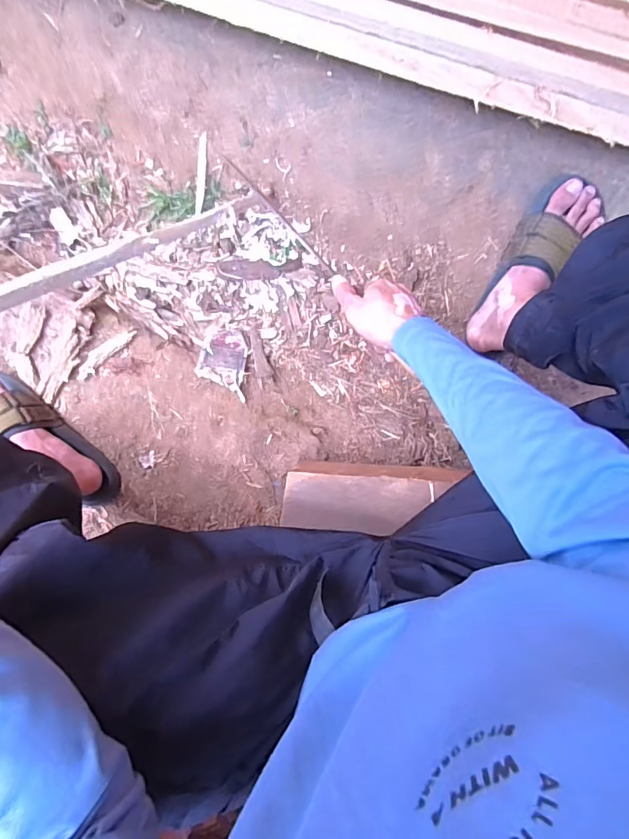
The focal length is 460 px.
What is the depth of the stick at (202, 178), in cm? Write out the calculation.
Edges: (204, 131), (198, 215)
Physical size ≈ 13.5 cm
Apparent size = sqrt((204 - 198)^2 + (215 - 131)^2) = 84 px
Depth = focal length * physical size / apparent size = 460 * 13.5 / 84 = 73.9 cm
